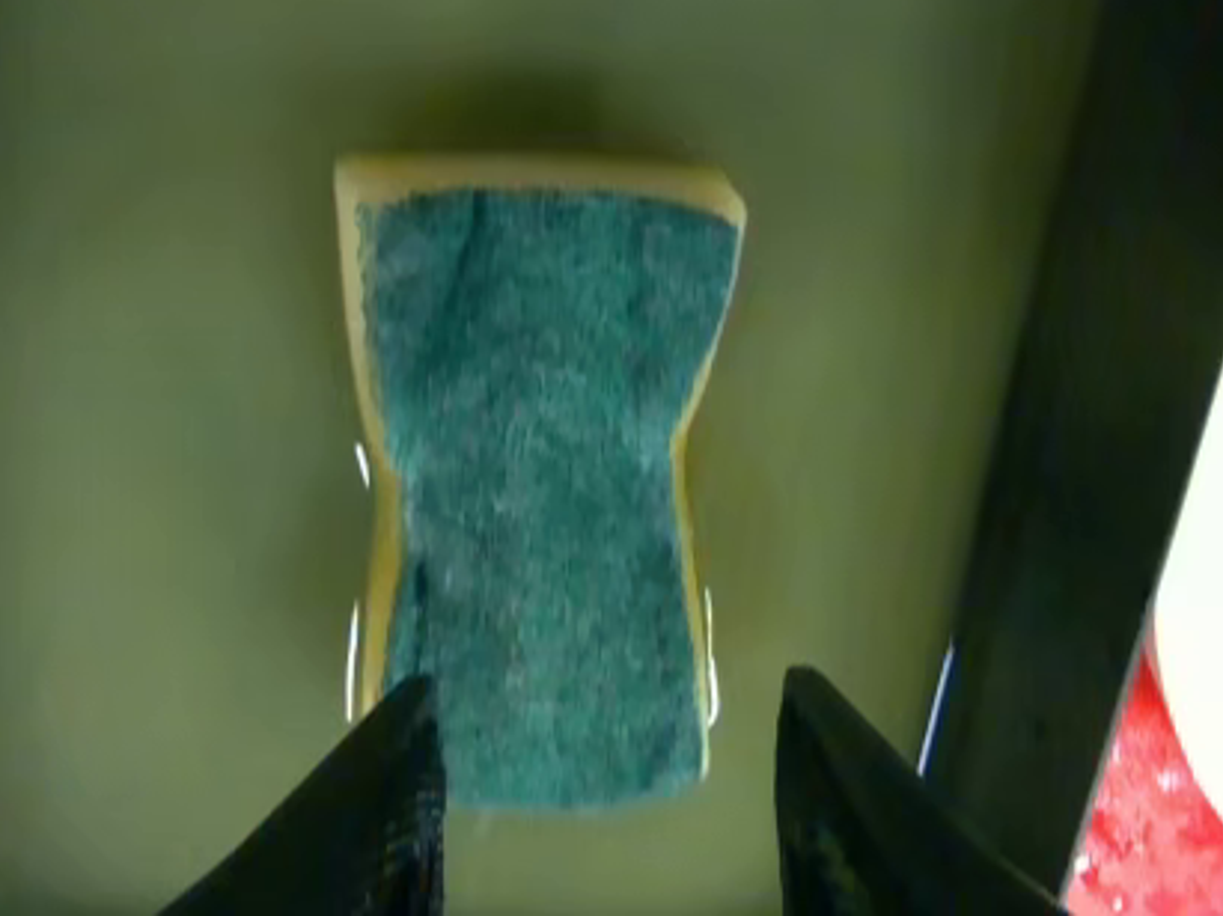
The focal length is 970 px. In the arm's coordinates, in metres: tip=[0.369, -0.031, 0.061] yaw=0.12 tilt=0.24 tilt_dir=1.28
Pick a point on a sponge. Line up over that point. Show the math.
Sponge: pixel (540, 272)
Spot straight below the gripper: (584, 562)
Offset right in the image ≈ -0.006 m
Offset up in the image ≈ 0.040 m
Image right, in the arm's axes = (cos(yaw), sin(yaw)) = (cos(0.12), sin(0.12)) = (0.993, 0.120)
Image up, in the arm's axes = (-sin(yaw), cos(yaw)) = (-0.120, 0.993)
Move = offset right · image right + offset up · image up = -0.006 · (0.993, 0.120) + 0.040 · (-0.120, 0.993) = (-0.011, 0.039) m
New position = tip + move = (0.369, -0.031) + (-0.011, 0.039) = (0.358, 0.008) m
Length of the move = √((-0.011)² + 0.039²) = 0.041 m
Lined up before moving (within 0.02 m)? 0.041 ≥ 0.02, so no
